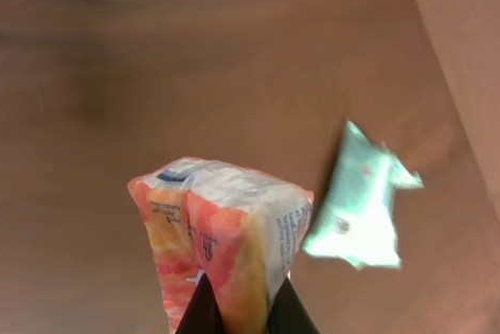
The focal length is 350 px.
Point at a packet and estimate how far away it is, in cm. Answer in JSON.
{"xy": [353, 235], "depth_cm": 29.3}
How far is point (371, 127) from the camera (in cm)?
36.5
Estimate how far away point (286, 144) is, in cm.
31.4
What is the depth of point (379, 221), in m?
0.294
